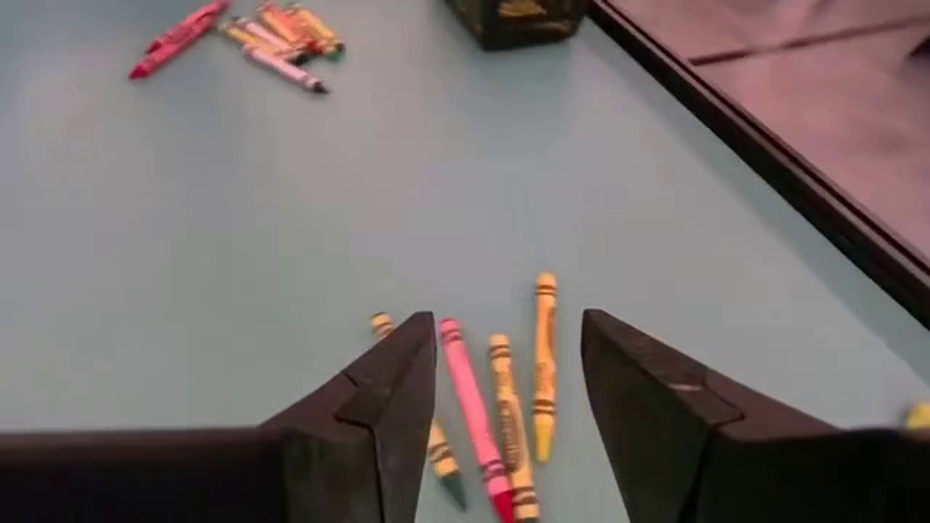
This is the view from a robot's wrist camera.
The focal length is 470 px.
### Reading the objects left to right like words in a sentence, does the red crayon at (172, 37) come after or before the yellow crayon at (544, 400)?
Before

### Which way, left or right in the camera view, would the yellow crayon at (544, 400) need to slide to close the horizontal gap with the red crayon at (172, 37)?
Left

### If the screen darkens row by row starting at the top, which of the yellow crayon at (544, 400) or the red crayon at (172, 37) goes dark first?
The red crayon

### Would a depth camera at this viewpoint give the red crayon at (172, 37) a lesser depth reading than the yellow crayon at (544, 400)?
No

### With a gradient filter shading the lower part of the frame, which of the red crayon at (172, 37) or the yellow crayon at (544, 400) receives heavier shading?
The yellow crayon

